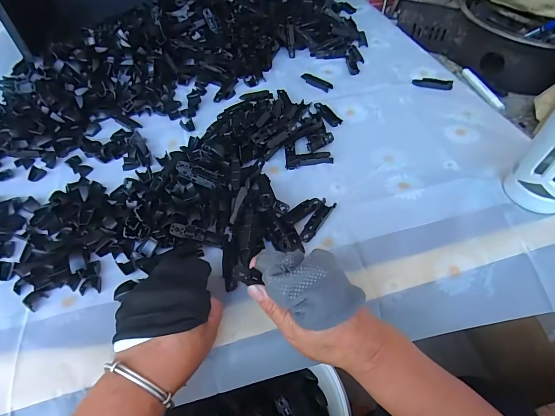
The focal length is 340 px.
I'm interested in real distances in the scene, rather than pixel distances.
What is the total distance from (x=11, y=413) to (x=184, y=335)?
0.587 ft

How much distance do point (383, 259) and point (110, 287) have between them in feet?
0.996

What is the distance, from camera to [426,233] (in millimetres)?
397

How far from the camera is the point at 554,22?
2.047 ft

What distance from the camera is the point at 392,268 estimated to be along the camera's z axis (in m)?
0.377

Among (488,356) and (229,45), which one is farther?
(488,356)

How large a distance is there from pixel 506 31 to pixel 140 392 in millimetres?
882

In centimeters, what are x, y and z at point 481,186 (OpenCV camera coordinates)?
(26.4, -2.9, 44.4)

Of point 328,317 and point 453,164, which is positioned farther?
point 453,164

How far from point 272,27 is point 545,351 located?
30.32 inches

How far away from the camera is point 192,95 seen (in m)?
0.593

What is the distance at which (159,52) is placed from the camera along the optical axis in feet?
2.024

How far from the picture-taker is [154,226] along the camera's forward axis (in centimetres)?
40.8

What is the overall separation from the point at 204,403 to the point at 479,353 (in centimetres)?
63.2

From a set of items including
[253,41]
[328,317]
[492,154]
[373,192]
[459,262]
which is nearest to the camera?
[328,317]

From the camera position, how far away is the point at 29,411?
0.313 m

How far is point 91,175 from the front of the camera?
483 millimetres

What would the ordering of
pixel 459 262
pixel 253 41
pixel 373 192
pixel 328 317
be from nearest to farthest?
pixel 328 317, pixel 459 262, pixel 373 192, pixel 253 41

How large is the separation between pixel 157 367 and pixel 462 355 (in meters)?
0.780

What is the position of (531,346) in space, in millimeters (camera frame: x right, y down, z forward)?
(467, 255, 628)

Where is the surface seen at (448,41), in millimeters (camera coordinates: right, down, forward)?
(403, -394, 808)

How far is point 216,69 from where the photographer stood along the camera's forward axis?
62.2 cm

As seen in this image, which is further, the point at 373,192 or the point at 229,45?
the point at 229,45
